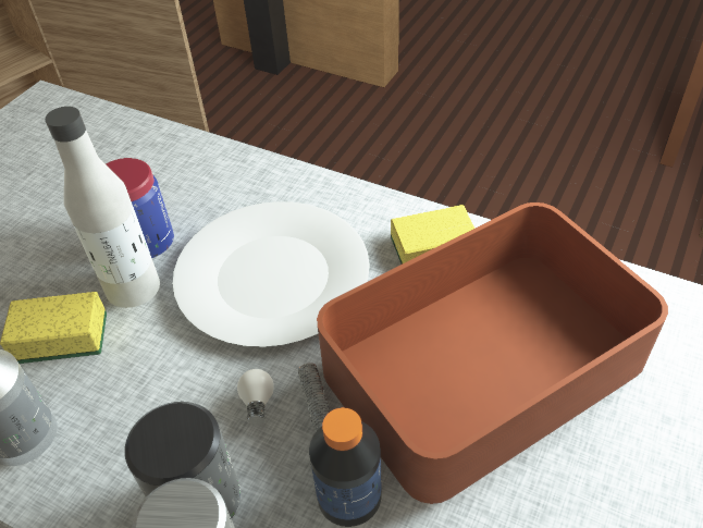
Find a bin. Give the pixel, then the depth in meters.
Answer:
[486,345], 0.746 meters

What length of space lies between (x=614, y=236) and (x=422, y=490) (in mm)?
1492

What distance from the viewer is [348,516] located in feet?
1.997

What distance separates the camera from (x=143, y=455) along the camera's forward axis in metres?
0.559

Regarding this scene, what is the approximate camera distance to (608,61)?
2.512 meters

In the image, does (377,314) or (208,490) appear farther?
(377,314)

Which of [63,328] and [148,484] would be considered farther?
[63,328]

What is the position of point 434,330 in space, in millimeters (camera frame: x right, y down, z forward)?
(88, 70, 763)

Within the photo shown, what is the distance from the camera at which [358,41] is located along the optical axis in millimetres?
2374

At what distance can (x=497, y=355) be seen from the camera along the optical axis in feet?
2.418

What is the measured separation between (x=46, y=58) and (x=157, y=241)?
1.071 m

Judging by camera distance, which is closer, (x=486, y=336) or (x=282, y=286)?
(x=486, y=336)

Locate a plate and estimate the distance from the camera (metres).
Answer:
(268, 272), 0.828 metres

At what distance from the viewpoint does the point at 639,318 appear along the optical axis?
0.713 metres

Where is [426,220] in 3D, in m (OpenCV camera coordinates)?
(0.086, -0.050, 0.839)

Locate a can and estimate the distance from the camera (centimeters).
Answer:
(181, 451), 56.0 centimeters

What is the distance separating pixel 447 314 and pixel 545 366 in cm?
11.7

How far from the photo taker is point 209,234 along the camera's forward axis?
0.860 m

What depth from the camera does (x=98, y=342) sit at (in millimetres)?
760

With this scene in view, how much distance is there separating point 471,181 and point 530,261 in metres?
1.321
